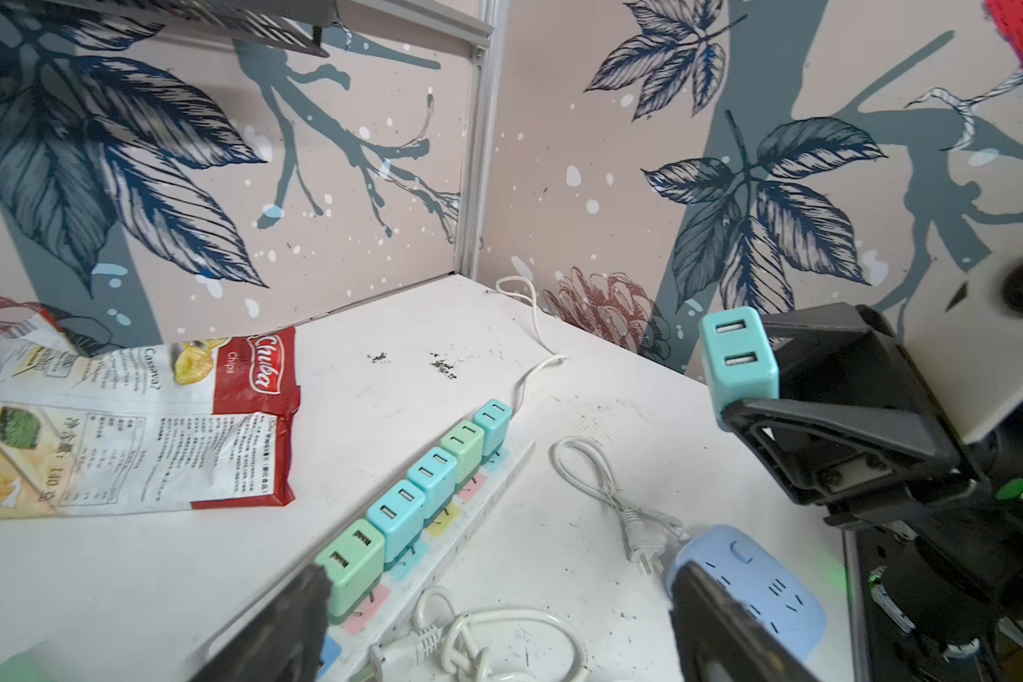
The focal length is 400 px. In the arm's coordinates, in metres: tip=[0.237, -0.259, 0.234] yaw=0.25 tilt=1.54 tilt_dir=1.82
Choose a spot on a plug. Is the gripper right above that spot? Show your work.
Plug: at (738, 355)
Where the gripper would land: below the image
Offset right in the image ≈ 0.108 m
Offset up in the image ≈ 0.098 m
Image right, in the arm's axes = (cos(yaw), sin(yaw)) = (cos(0.25), sin(0.25)) = (0.969, 0.247)
Image up, in the arm's axes = (-sin(yaw), cos(yaw)) = (-0.247, 0.969)
Move = offset right × image right + offset up × image up = 0.108 × (0.969, 0.247) + 0.098 × (-0.247, 0.969) = (0.080, 0.122) m
Target = tip + move = (0.237, -0.259) + (0.080, 0.122) = (0.317, -0.137) m
Distance to move = √(0.080² + 0.122²) = 0.146 m
Lined up (within 0.02 m)? 0.146 ≥ 0.02, so no
